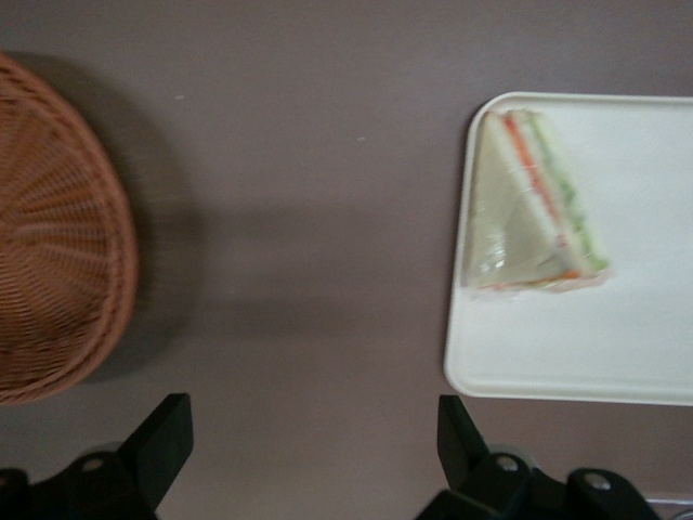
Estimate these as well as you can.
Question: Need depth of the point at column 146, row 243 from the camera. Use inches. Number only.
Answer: 14.6

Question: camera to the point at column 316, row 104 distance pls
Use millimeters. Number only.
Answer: 337

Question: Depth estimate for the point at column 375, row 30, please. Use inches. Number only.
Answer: 12.6

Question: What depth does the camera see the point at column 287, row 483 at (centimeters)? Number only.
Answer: 43.7

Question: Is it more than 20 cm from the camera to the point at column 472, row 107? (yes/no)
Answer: yes

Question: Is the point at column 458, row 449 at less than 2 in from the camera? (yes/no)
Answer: no

